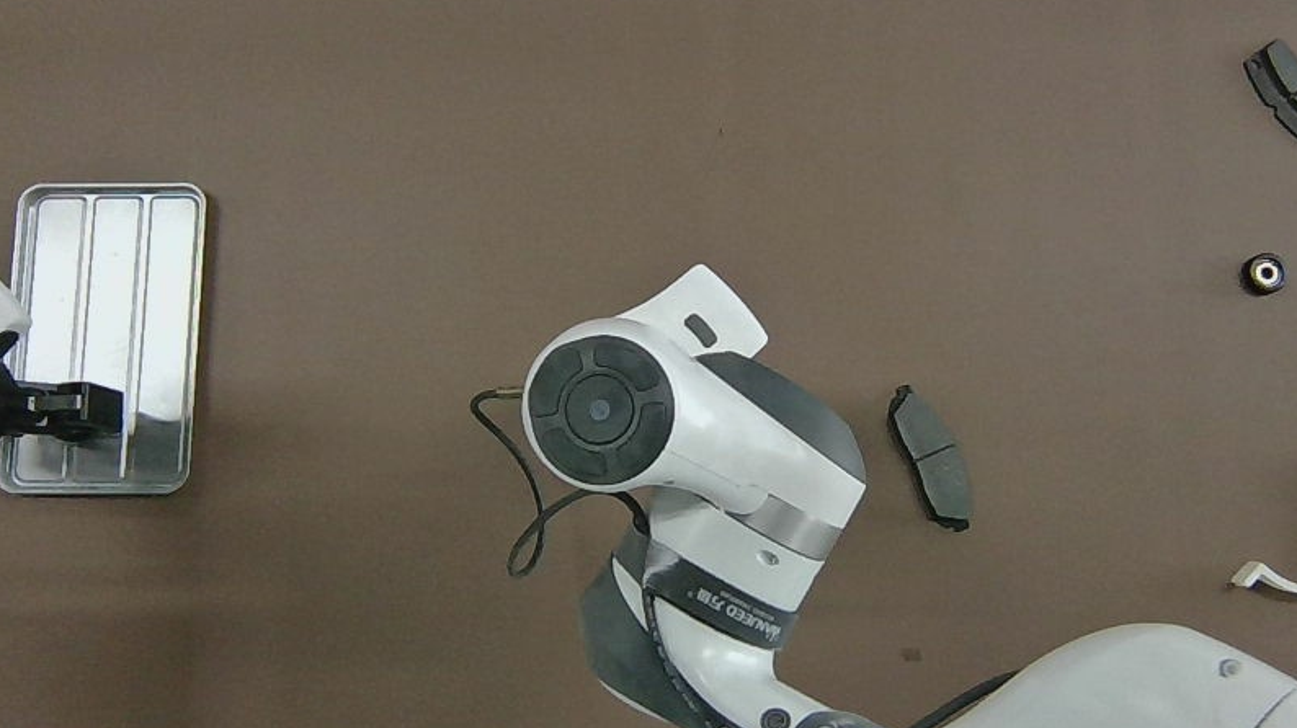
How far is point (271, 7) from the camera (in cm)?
91.7
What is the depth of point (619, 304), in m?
0.89
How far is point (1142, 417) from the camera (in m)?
0.88
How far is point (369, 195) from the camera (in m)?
0.89
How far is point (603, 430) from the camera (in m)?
0.52
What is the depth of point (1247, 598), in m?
0.85
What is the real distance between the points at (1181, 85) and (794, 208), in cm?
33.4
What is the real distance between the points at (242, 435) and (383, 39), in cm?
33.4
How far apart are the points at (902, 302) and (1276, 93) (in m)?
0.35
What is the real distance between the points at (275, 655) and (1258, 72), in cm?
89.9
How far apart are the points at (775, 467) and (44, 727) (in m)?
0.63
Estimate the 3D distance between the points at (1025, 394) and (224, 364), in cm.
62.2
